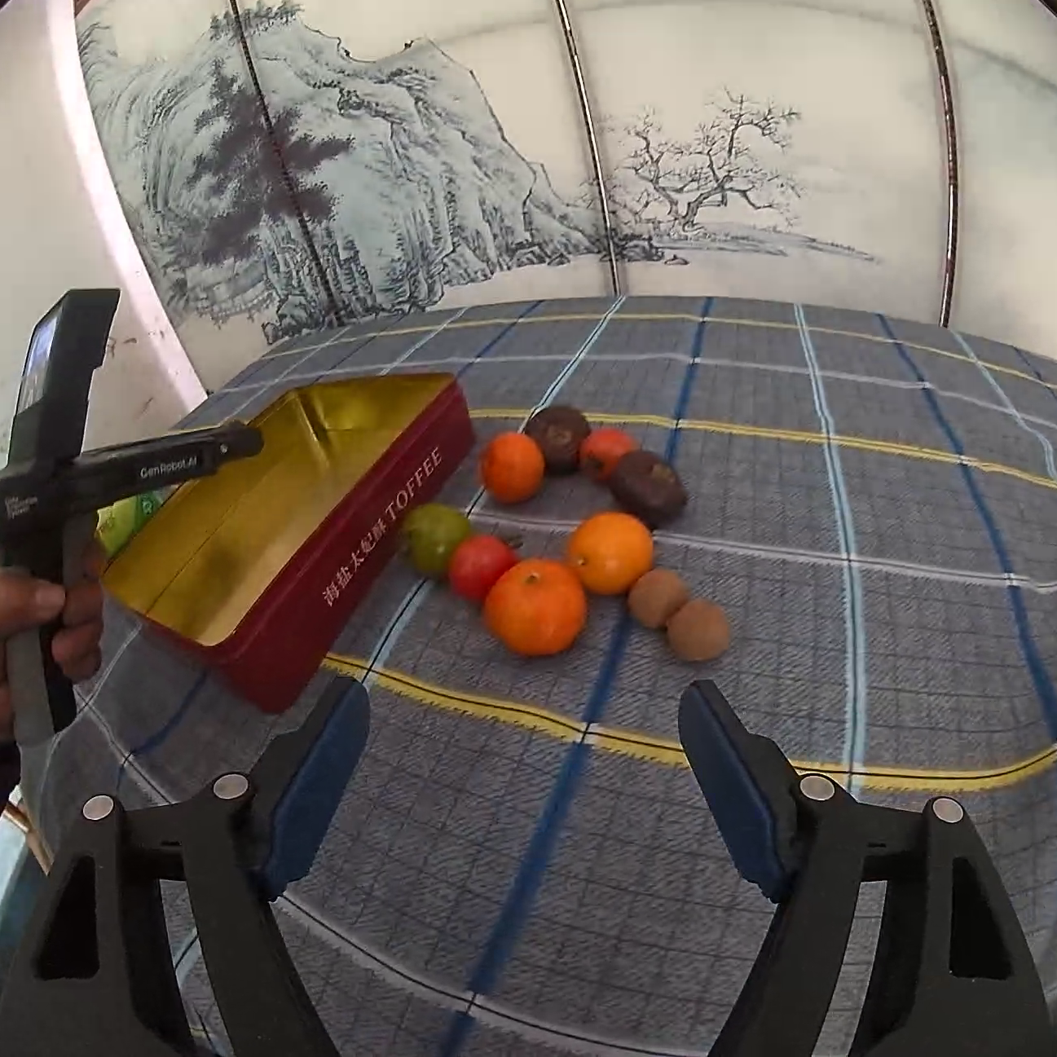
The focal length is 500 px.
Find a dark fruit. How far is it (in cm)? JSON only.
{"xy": [649, 488], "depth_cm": 23.7}
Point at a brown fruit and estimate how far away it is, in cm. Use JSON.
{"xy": [658, 595], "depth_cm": 19.5}
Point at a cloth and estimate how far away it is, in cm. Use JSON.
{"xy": [925, 521], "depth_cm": 21.0}
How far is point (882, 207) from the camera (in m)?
0.400
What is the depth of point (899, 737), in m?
0.142
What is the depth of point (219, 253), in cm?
72.2
